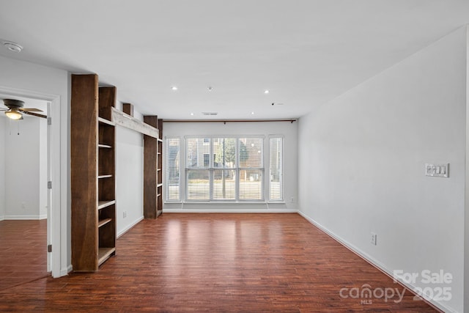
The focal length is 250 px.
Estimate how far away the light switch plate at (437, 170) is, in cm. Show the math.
Endpoints: (425, 170), (449, 170)
Actual size ≈ 22.9 cm
Size in the image = 449 − 425 = 24 px
Distance = focal length × actual size ÷ size in the image = 250 × 22.9 ÷ 24 = 238.5 cm
